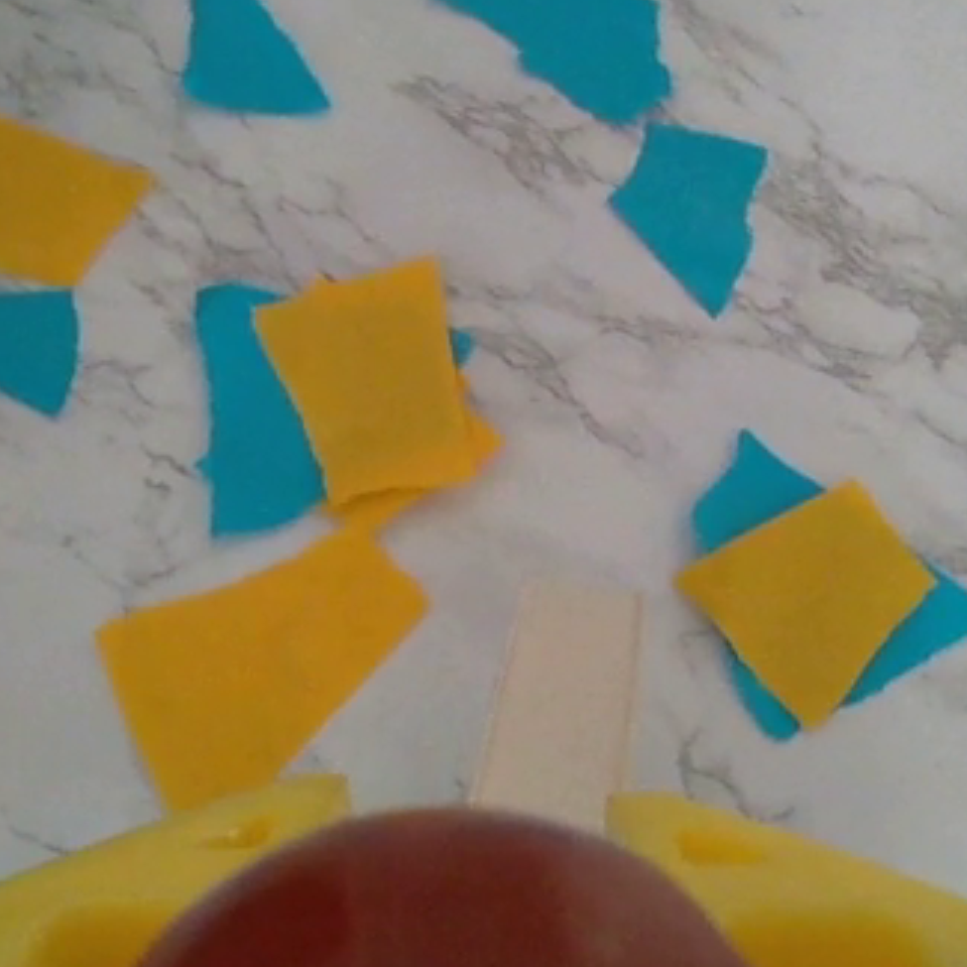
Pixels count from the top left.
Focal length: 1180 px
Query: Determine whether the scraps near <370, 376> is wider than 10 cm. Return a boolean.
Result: False
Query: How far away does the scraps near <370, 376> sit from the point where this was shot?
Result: About 311 mm
